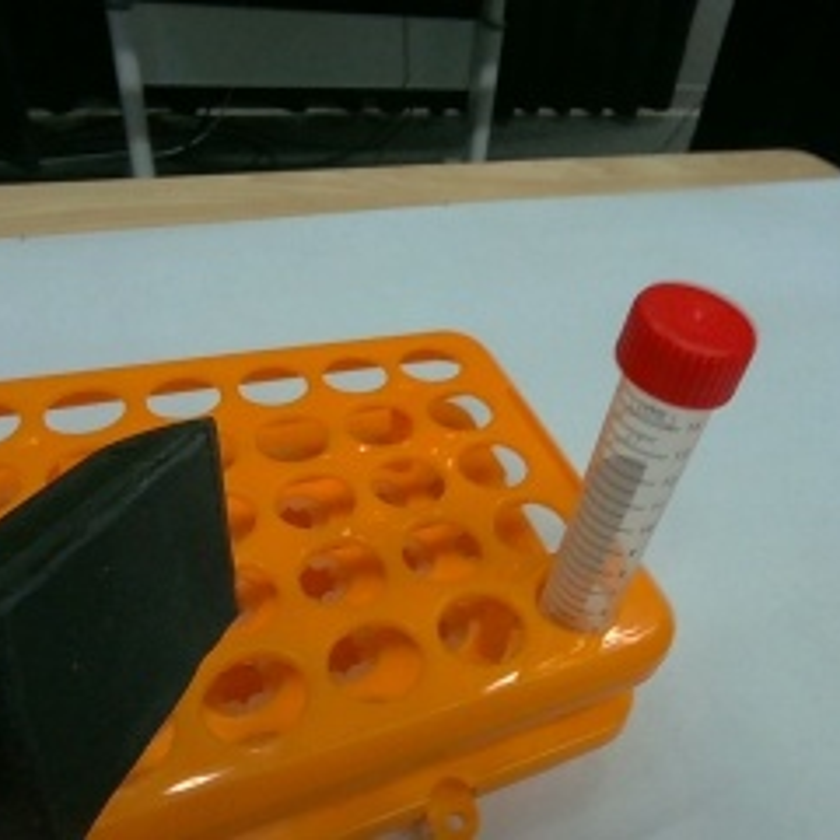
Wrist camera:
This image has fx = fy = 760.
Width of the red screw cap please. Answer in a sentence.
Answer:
I'd say 1.8 cm.
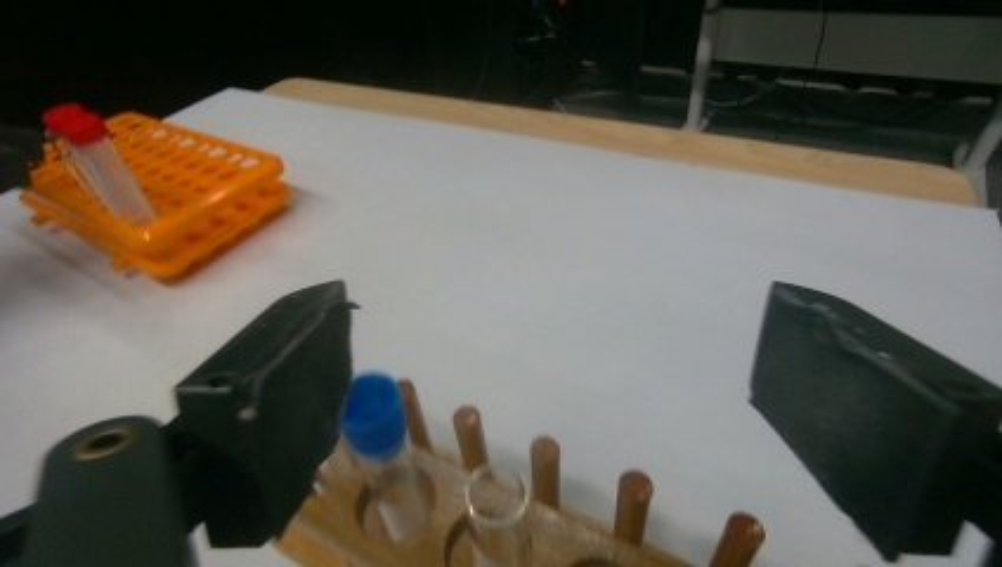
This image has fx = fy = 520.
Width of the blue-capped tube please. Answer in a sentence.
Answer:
I'd say 1.3 cm.
